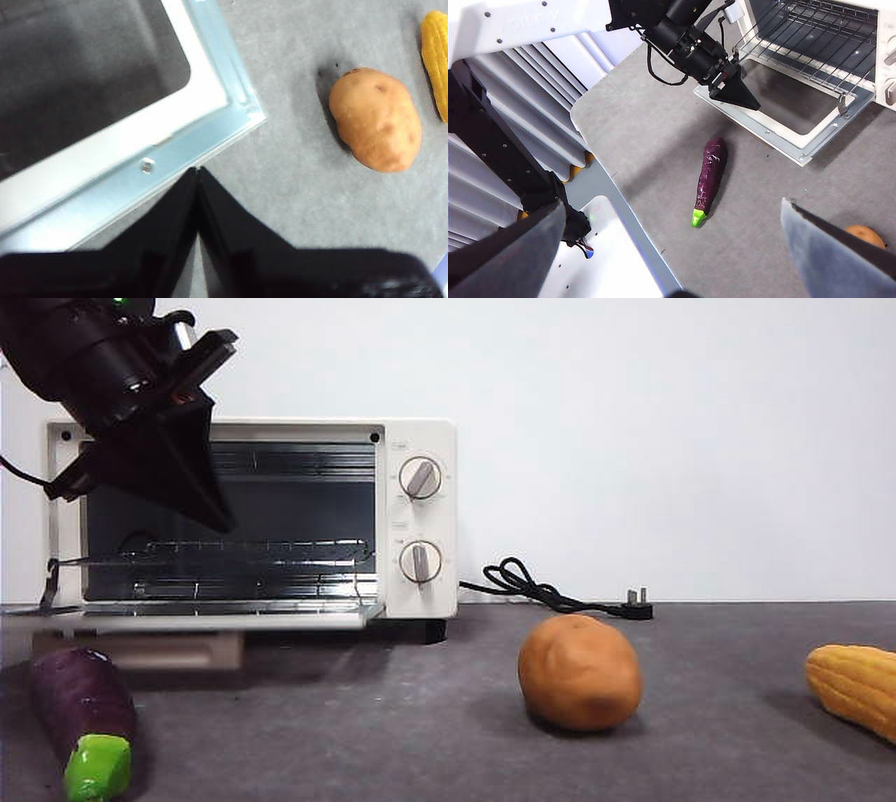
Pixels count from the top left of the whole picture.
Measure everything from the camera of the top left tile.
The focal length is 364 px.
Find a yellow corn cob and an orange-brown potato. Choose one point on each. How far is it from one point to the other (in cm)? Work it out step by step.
Yellow corn cob: pixel (436, 60), depth: about 39.6 cm
Orange-brown potato: pixel (376, 120), depth: about 28.9 cm
Gap in the image plane: about 13.2 cm
Depth gap = 39.6 - 28.9 = 10.7 cm
Total distance = sqrt(gap in the image plane^2 + depth gap^2) = sqrt(13.2^2 + 10.7^2) = 17.0 cm
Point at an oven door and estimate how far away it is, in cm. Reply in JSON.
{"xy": [175, 145], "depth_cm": 19.9}
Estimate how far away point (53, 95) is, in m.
0.213
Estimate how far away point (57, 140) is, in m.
0.212
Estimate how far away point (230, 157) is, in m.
0.273
